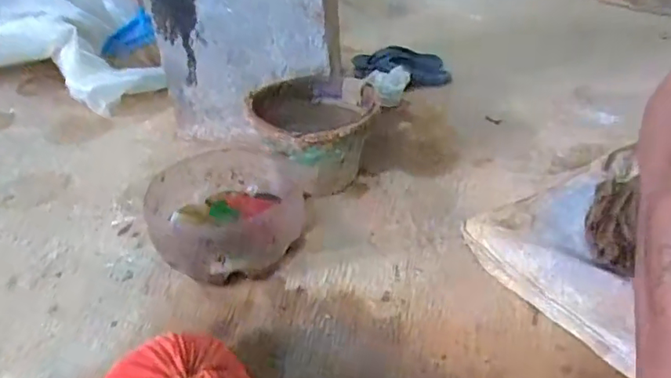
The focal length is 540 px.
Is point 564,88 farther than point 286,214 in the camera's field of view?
Yes

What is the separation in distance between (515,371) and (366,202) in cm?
40.4

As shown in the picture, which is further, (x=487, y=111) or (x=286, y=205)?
(x=487, y=111)

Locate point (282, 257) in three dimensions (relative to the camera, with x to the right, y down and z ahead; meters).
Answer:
(-0.082, 0.106, 0.834)

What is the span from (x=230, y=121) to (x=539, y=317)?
0.77 metres

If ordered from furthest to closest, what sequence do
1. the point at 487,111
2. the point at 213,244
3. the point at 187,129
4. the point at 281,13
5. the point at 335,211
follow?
the point at 487,111 > the point at 187,129 > the point at 281,13 > the point at 335,211 > the point at 213,244

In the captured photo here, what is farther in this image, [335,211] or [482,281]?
[335,211]

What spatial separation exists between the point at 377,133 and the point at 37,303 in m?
0.68

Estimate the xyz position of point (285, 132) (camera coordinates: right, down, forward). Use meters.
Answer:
(-0.088, -0.099, 0.952)

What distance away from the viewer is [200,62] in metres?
1.14

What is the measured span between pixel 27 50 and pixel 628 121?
1.52 metres

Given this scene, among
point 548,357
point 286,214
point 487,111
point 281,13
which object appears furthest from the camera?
point 487,111

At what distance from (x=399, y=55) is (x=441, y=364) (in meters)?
0.98

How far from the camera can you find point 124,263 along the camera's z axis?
0.89 metres

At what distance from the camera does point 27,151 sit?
1397 millimetres

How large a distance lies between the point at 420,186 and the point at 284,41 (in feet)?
1.33

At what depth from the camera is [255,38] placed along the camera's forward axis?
1096 mm

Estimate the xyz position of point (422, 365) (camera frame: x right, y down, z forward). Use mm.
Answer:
(113, 229, 702)

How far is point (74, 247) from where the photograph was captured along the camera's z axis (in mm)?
908

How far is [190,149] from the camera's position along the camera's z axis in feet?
3.94

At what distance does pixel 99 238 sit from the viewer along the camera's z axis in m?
0.94

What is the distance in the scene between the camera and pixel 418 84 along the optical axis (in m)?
1.41

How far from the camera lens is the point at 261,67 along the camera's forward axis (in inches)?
44.33
